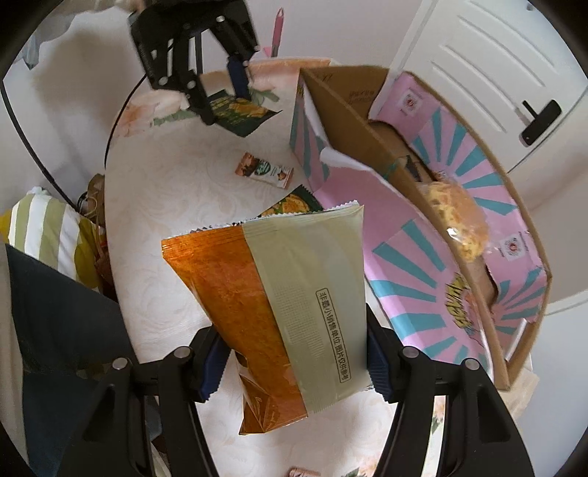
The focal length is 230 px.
the orange-and-grey foil snack bag at pixel (272, 312) depth ... 3.1 in
straight-line distance the pink-and-teal cardboard box at pixel (423, 235) to the orange-and-grey foil snack bag at pixel (272, 312) ... 4.0 in
measured depth of the round table at pixel (176, 206) ... 7.7 in
viewer distance to the pink-and-teal cardboard box at pixel (423, 235) ... 4.8 in
spatial distance the round table at pixel (176, 206) to the small snack bar at pixel (265, 171) ... 3.7 in
the small snack bar at pixel (265, 171) camera range ... 8.6 in
